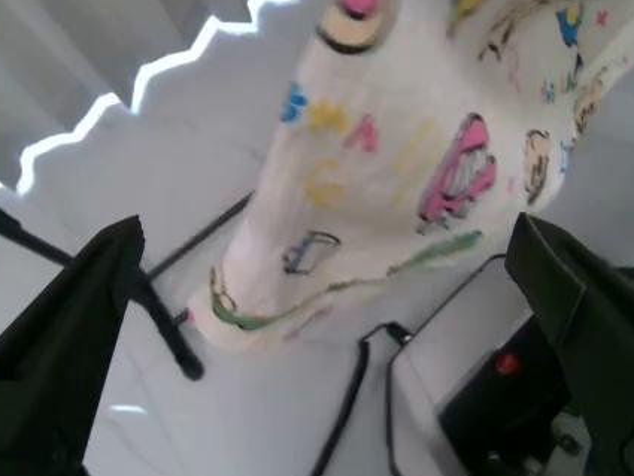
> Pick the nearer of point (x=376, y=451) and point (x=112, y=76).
point (x=376, y=451)
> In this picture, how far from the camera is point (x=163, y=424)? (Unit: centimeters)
100.5
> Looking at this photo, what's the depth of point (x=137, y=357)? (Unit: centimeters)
107.1
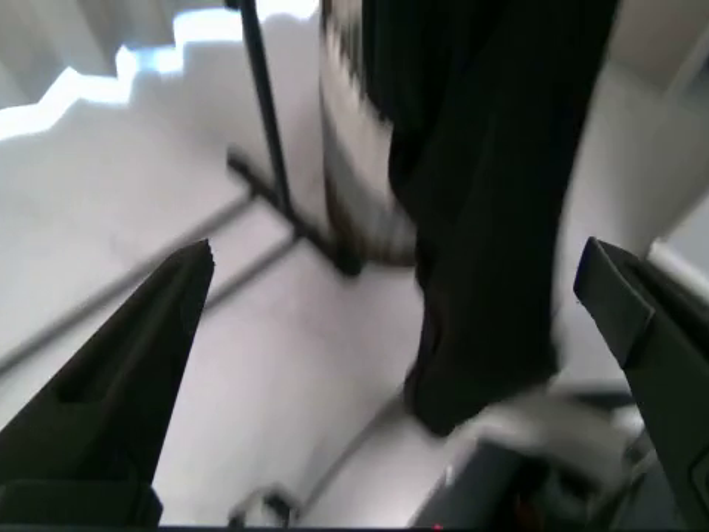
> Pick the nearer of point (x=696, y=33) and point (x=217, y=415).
point (x=217, y=415)
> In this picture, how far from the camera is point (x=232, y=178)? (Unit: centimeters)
101.9
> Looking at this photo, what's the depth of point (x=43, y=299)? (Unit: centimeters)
86.7
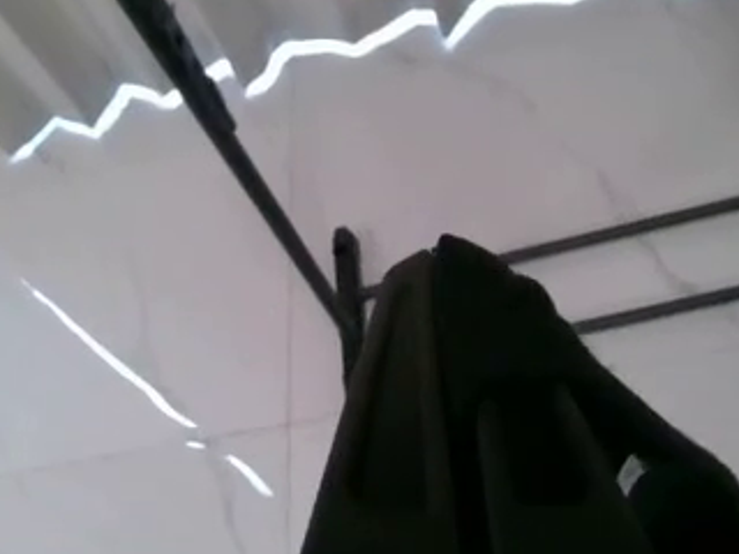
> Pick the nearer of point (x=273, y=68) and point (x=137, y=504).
point (x=137, y=504)
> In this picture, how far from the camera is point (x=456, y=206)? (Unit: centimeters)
120.2
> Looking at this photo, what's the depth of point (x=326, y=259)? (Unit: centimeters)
121.8
